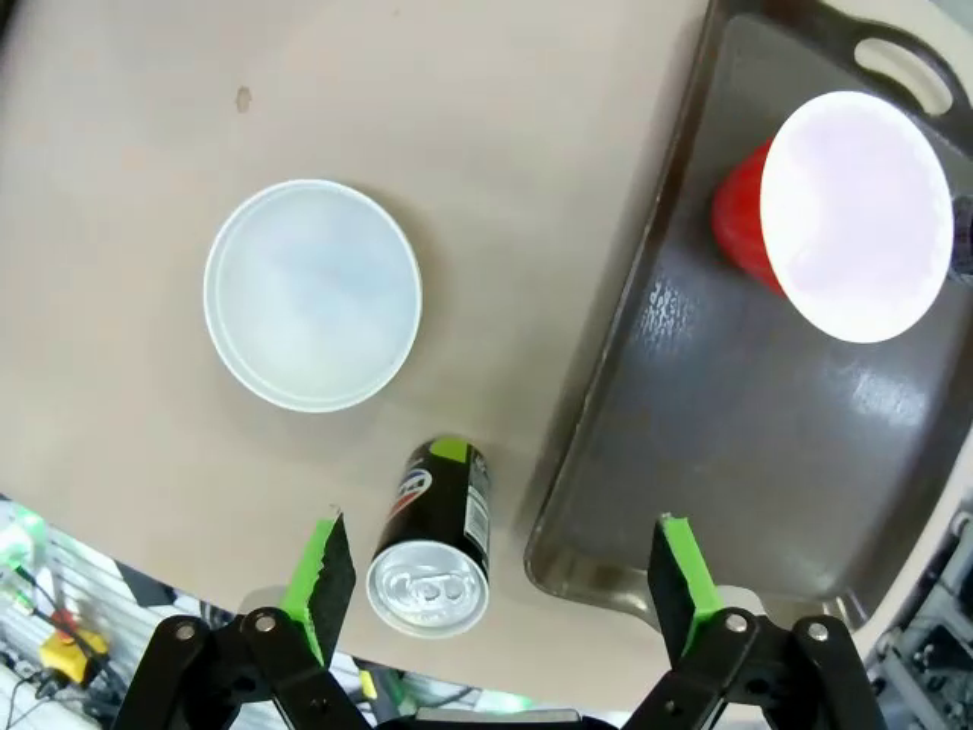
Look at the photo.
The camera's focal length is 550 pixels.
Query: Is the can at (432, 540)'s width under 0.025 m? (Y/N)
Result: N
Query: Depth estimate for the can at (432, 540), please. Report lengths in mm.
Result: 213
